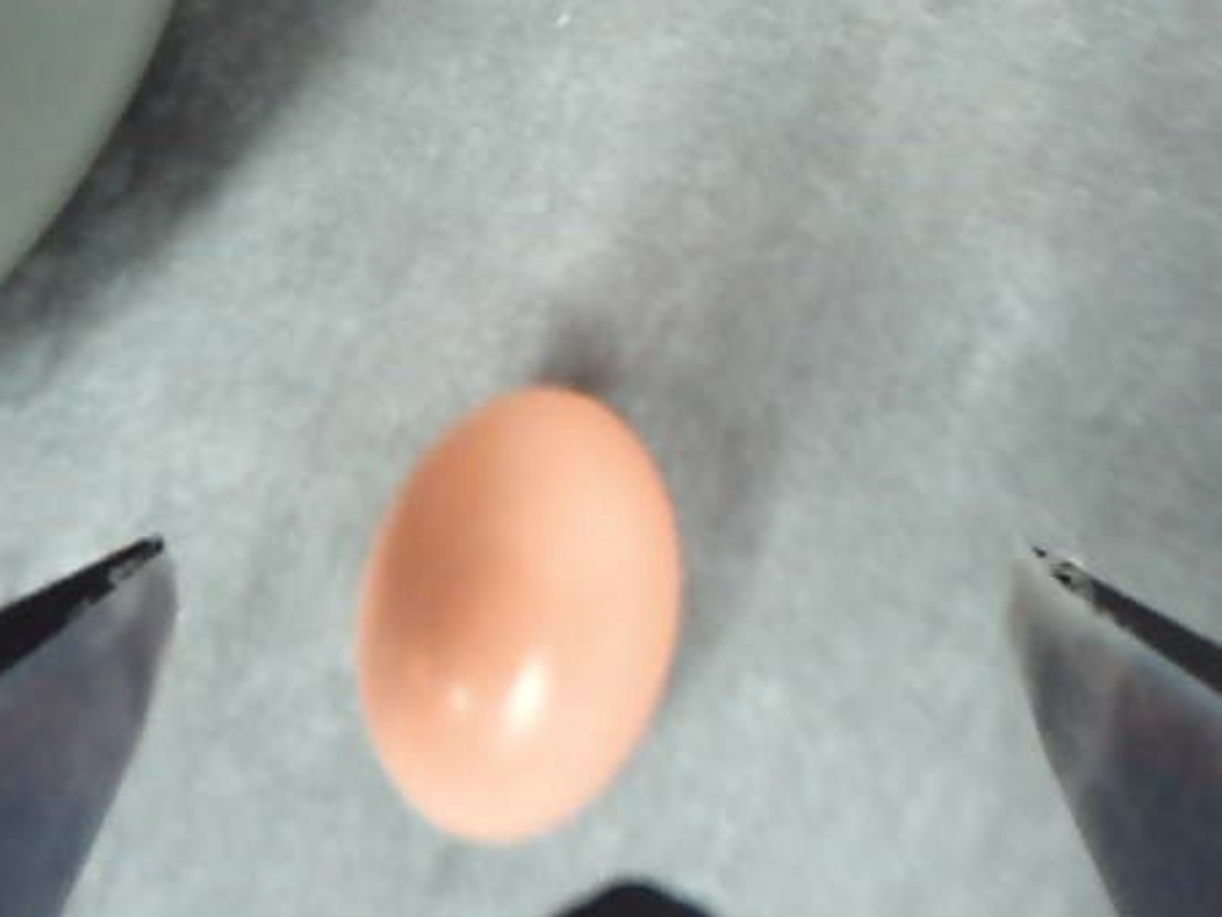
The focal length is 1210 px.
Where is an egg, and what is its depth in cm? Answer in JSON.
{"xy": [521, 610], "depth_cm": 15.0}
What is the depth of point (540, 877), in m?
0.18
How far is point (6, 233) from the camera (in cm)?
17.4
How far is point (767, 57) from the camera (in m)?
0.20
